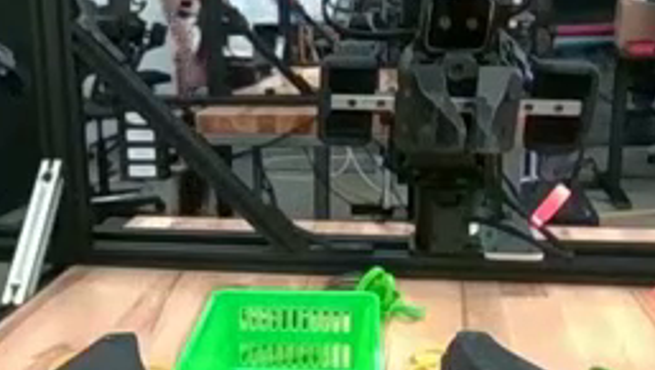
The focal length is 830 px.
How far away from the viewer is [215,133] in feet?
6.08

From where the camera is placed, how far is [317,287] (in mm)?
738

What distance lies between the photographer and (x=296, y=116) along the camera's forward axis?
1.81 metres

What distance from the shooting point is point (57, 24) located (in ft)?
2.44

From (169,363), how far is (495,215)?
0.36m

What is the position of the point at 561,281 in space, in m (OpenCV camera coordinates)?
(0.201, 0.085, 0.750)

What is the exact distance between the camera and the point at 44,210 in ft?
2.48

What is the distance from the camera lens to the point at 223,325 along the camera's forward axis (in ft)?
1.83

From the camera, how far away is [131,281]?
756mm

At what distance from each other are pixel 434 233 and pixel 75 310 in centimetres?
32.4

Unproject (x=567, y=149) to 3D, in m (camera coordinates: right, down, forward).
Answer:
(0.168, -0.025, 0.619)

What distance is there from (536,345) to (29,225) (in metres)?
0.45

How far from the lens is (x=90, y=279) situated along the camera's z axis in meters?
0.76

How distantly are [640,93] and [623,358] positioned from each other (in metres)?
4.54

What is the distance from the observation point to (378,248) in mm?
789

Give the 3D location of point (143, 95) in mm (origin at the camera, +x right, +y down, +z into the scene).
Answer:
(-169, -82, 753)
